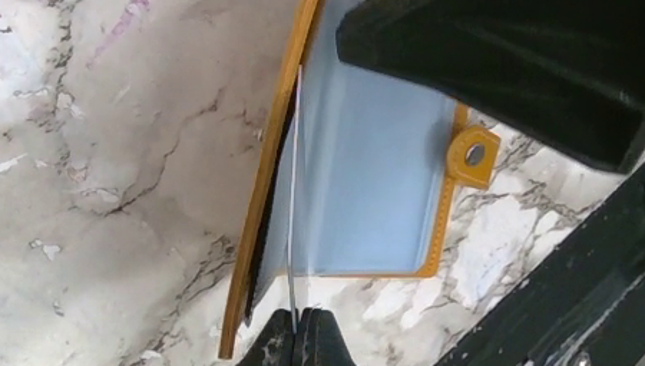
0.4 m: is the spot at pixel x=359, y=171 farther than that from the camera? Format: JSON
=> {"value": false}
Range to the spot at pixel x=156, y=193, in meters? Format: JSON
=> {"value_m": 0.198}
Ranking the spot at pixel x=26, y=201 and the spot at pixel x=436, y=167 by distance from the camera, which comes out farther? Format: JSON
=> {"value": "spot at pixel x=436, y=167"}
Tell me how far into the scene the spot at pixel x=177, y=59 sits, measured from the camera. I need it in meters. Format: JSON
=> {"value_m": 0.194}
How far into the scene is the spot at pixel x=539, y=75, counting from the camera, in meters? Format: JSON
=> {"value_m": 0.149}
